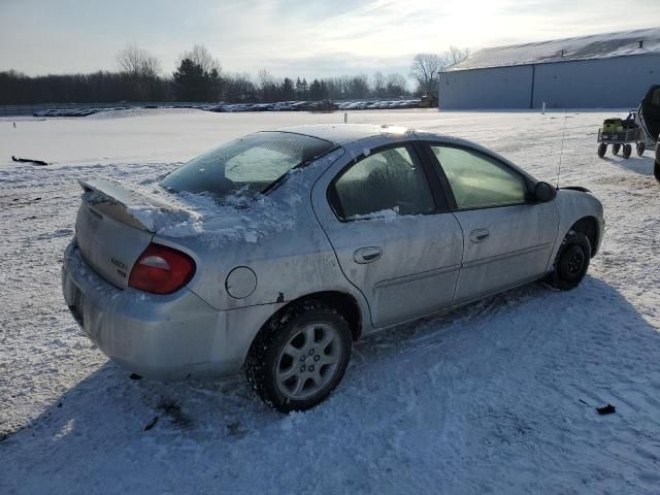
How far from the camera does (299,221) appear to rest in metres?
2.74

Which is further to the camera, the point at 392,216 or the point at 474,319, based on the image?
the point at 474,319

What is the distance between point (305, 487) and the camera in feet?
7.72

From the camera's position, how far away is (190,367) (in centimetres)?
254

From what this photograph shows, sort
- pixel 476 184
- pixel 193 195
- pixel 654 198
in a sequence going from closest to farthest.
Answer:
pixel 193 195
pixel 476 184
pixel 654 198

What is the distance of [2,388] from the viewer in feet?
10.1

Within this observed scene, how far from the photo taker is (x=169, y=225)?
2525mm

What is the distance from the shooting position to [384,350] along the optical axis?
357 centimetres

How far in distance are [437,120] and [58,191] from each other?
27.6 m

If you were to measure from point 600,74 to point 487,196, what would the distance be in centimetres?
5588

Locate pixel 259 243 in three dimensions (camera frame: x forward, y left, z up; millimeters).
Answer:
(2564, 366, 19)

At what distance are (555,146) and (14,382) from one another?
50.0ft

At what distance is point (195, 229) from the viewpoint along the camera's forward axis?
2.52 metres

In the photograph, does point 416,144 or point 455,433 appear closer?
point 455,433

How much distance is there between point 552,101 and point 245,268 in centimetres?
5886

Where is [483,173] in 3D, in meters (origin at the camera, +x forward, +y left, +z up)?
(3.77, -1.17, 0.56)

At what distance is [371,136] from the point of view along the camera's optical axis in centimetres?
329

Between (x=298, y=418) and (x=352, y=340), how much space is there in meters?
0.55

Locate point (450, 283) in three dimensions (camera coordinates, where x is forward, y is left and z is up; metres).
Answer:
(3.43, -0.83, -0.25)

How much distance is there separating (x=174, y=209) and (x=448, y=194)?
1.83 m

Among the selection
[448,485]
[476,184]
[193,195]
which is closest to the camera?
[448,485]

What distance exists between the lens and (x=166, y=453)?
8.43 ft

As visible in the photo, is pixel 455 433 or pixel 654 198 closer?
pixel 455 433
